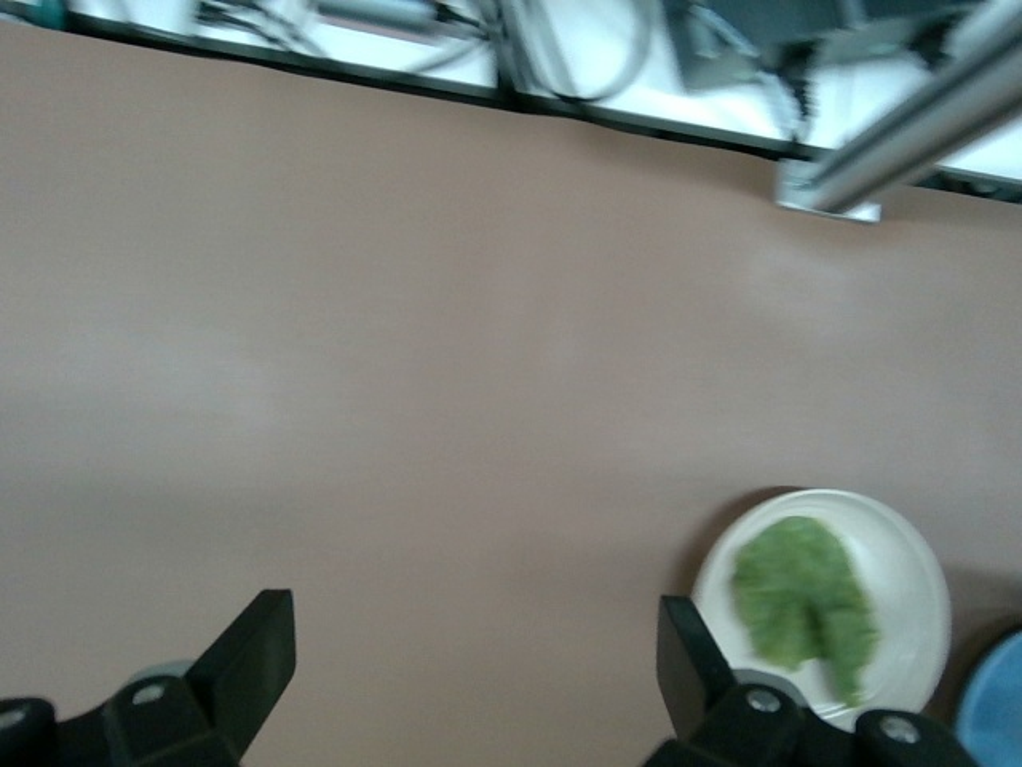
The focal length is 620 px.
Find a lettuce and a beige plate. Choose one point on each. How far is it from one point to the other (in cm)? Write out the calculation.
Lettuce: pixel (799, 600), depth ≈ 46.3 cm
Beige plate: pixel (903, 552), depth ≈ 47.0 cm
Offset in the image plane ≈ 9.0 cm
Depth offset = 47.0 - 46.3 = 0.7 cm
Total distance = √(offset in the image plane² + depth offset²) = √(9.0² + 0.7²) = 9.0 cm
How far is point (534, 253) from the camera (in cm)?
47.9
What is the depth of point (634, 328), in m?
0.48
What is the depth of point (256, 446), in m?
0.45
